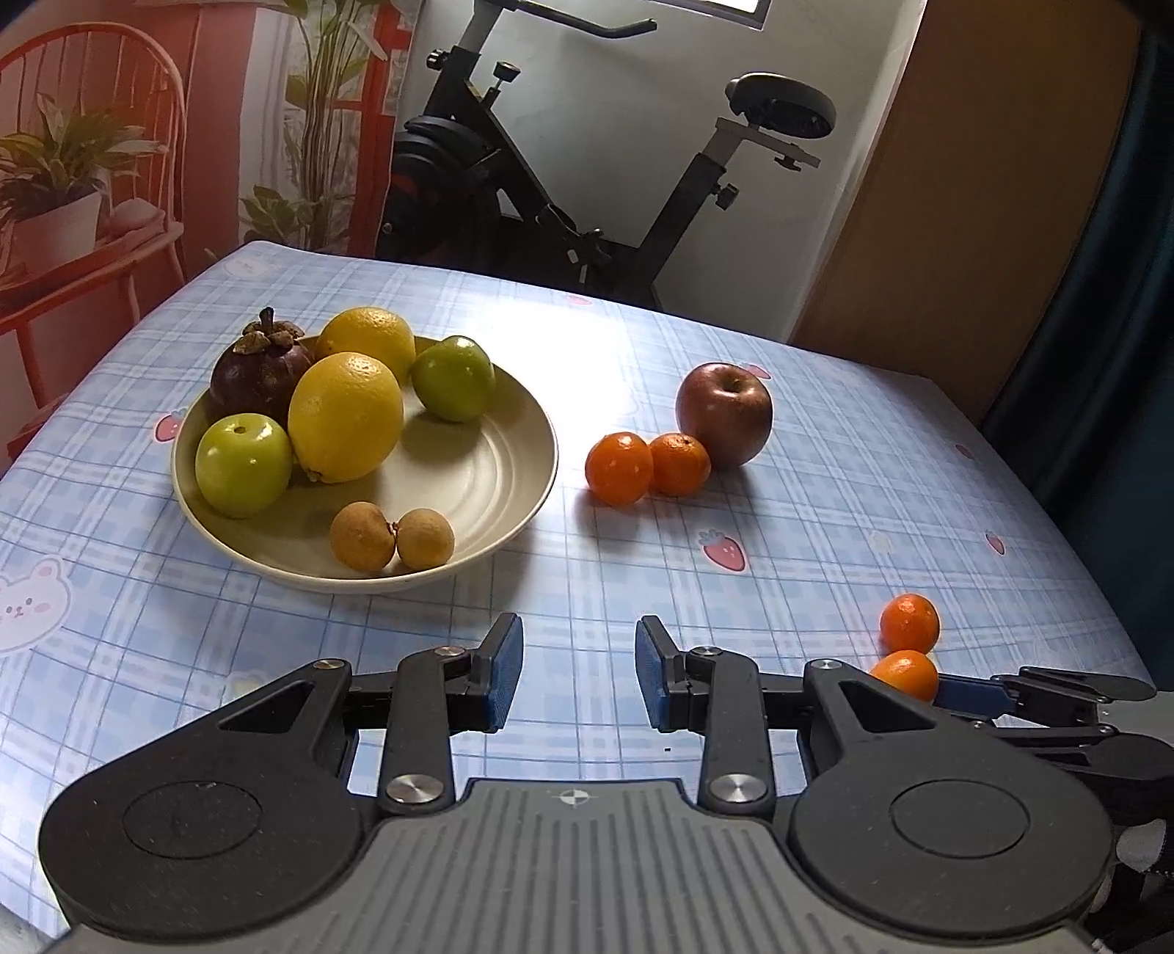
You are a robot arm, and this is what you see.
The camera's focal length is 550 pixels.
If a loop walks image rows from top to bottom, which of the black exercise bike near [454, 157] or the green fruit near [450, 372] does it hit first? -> The black exercise bike
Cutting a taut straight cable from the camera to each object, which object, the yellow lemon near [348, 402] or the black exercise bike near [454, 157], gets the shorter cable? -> The yellow lemon
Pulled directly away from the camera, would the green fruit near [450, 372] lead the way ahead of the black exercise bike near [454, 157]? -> No
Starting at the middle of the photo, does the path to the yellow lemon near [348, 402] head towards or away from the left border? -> Towards
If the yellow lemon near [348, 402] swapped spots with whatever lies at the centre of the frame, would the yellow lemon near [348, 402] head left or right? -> Right
